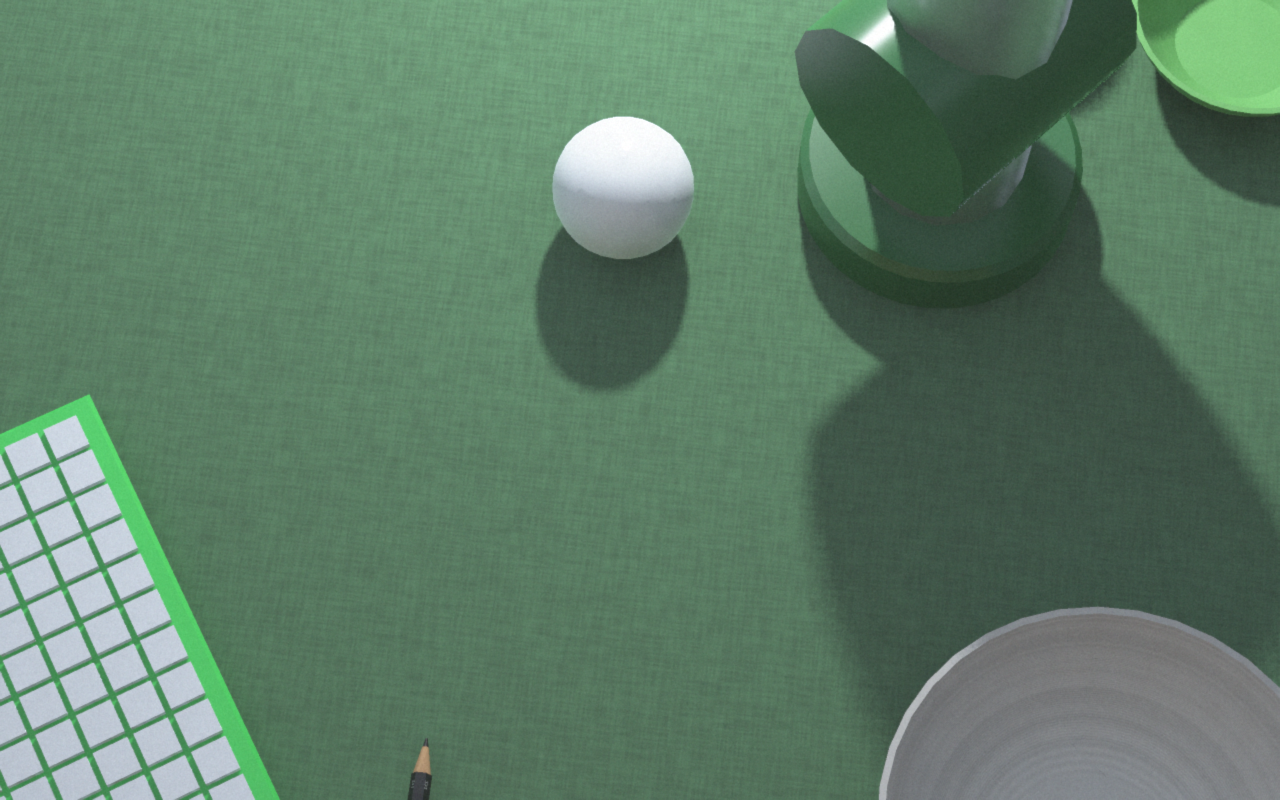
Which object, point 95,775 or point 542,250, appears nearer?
point 95,775

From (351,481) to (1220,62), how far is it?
0.476 meters

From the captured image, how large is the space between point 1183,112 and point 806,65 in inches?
9.27

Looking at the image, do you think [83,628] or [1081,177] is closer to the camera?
[83,628]

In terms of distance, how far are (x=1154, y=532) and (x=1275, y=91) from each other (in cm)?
24.4

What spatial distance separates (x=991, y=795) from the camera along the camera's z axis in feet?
3.601

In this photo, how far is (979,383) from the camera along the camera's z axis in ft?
3.888

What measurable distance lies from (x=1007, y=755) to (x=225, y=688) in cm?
34.3

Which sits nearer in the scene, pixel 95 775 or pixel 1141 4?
pixel 95 775

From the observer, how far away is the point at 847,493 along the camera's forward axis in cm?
116.2

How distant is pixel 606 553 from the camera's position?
1.149 meters

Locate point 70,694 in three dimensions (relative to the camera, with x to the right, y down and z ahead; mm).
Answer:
(-249, 129, 1103)

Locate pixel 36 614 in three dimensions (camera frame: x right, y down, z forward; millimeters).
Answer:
(-267, 95, 1118)

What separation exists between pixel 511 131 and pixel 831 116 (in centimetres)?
18.6

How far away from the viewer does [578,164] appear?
116.4 cm

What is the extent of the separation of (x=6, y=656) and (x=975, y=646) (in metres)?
0.423

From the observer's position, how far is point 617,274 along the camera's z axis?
1208 mm

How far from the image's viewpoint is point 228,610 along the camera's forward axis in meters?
1.137

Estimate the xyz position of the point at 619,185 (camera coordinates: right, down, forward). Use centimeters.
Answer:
(-0.9, -9.8, 115.6)

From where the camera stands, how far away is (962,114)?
41.60 inches

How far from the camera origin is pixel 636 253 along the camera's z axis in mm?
1179
